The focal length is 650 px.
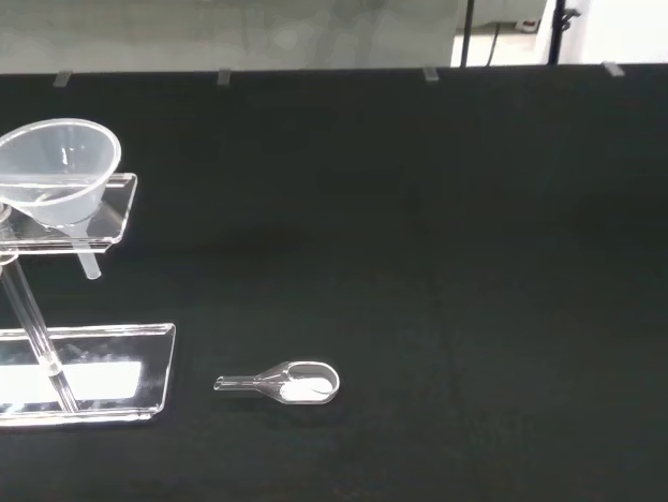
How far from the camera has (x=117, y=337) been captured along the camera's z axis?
1.986ft

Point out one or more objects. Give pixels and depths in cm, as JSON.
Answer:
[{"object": "funnel", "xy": [55, 172], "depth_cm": 45.6}]

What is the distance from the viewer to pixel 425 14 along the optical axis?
3.807ft

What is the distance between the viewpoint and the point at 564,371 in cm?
58.5

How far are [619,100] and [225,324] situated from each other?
26.08 inches

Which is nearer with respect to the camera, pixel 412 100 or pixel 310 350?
pixel 310 350

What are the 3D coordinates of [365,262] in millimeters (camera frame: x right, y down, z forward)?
(33, 12, 685)

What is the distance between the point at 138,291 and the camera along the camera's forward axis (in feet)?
2.137

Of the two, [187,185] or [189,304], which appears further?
[187,185]

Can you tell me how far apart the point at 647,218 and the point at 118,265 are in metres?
0.581

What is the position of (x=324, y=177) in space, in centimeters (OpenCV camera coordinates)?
(-1.2, -9.0, 79.5)

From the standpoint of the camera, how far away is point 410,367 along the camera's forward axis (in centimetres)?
58.6

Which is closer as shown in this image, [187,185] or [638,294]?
[638,294]

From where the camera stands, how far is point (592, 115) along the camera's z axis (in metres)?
0.908

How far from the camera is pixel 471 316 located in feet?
2.070

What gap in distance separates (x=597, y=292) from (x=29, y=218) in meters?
0.518

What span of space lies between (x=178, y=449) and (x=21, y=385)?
0.155 metres

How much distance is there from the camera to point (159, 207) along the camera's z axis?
2.455ft
